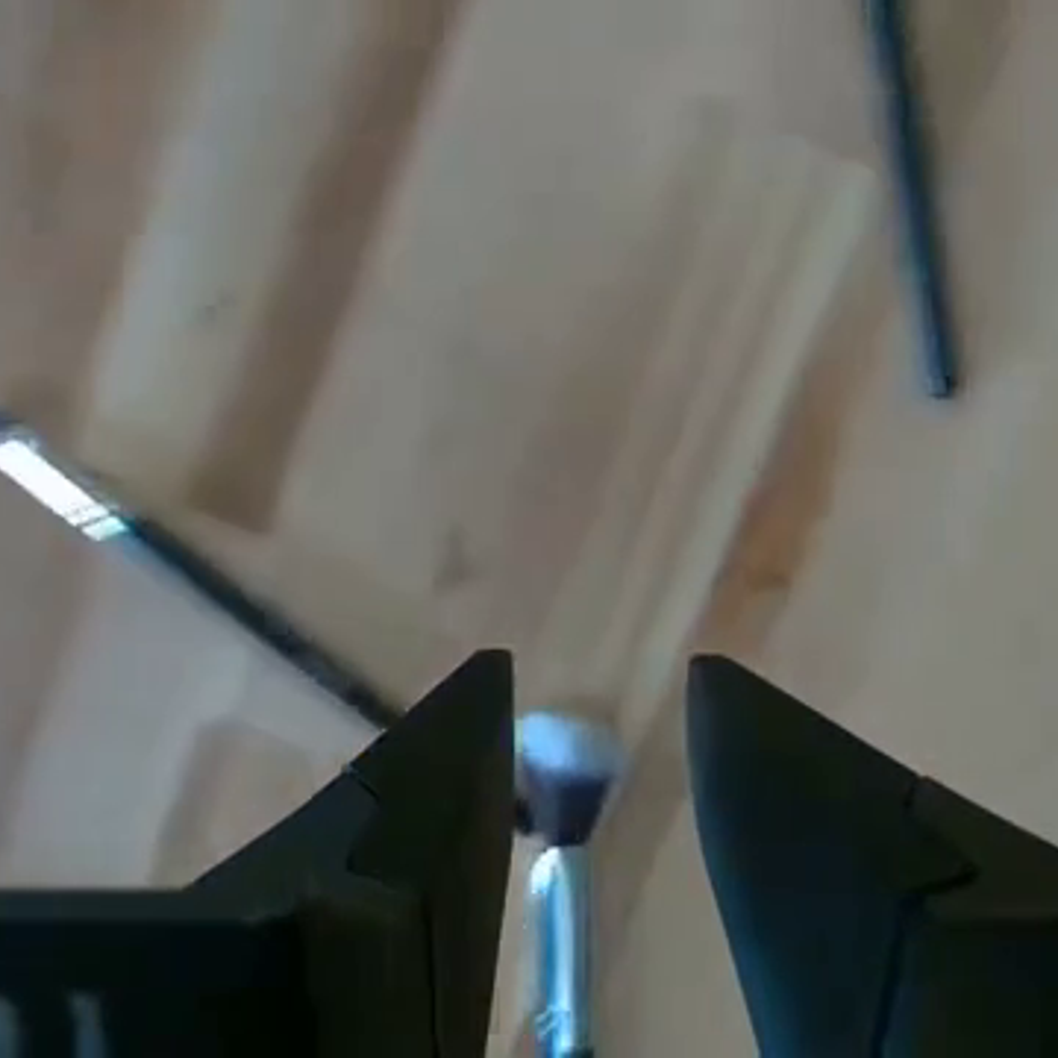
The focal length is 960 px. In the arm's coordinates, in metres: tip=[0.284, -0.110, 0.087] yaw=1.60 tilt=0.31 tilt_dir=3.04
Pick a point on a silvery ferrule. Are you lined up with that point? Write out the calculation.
Silvery ferrule: at (559, 853)
Going straight down, the gripper lands at: (565, 617)
Gap right in the picture ≈ 0.000 m
Gap up in the picture ≈ -0.050 m
Picture right, in the arm's axes = (cos(yaw), sin(yaw)) = (cos(1.60), sin(1.60)) = (-0.029, 1.000)
Picture up, in the arm's axes = (-sin(yaw), cos(yaw)) = (-1.000, -0.029)
Move = gap right * picture right + gap up * picture up = 0.000 * (-0.029, 1.000) + (-0.050) * (-1.000, -0.029) = (0.050, 0.001) m
Target = tip + move = (0.284, -0.110) + (0.050, 0.001) = (0.334, -0.109) m
Distance to move = sqrt(0.050^2 + 0.001^2) = 0.050 m
Lined up (within 0.02 m)? 0.050 >= 0.02, so no
